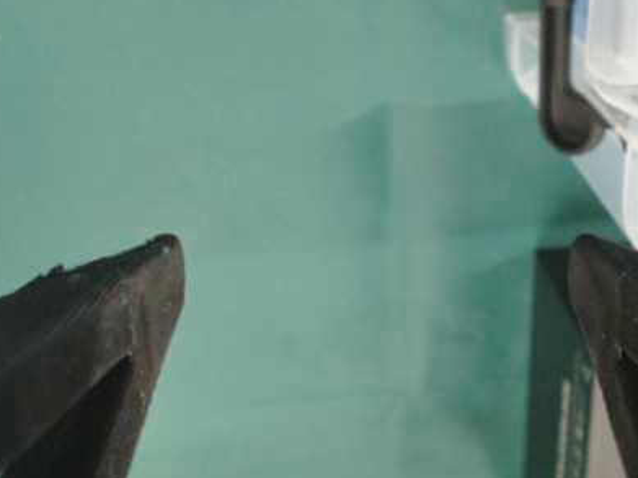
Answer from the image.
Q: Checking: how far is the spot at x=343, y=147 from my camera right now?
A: Around 16.2 inches.
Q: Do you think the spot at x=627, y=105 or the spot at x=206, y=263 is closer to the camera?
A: The spot at x=627, y=105.
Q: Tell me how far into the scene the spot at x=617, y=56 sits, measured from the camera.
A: Around 9.4 inches.
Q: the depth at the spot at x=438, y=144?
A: Around 16.3 inches.
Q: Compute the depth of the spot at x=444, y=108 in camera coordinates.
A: Around 16.1 inches.
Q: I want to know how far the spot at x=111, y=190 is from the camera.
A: Around 16.2 inches.
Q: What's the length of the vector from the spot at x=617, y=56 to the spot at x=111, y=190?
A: Around 9.0 inches.
